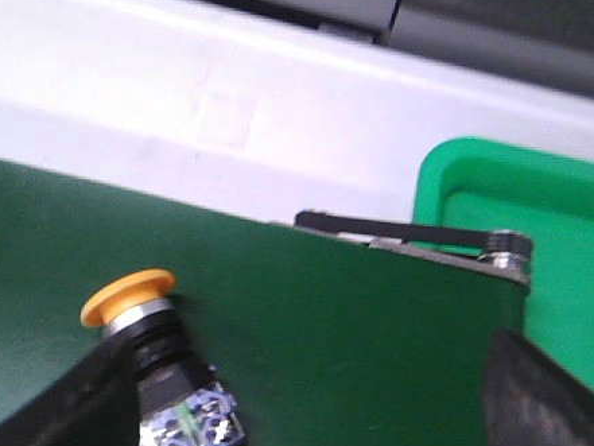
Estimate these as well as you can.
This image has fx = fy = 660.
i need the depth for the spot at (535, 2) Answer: I'd estimate 39.4 cm.
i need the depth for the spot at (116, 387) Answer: I'd estimate 9.6 cm.
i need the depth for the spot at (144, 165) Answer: I'd estimate 39.4 cm.
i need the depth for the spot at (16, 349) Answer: I'd estimate 27.4 cm.
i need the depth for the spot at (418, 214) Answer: I'd estimate 36.6 cm.
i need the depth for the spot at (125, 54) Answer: I'd estimate 43.0 cm.
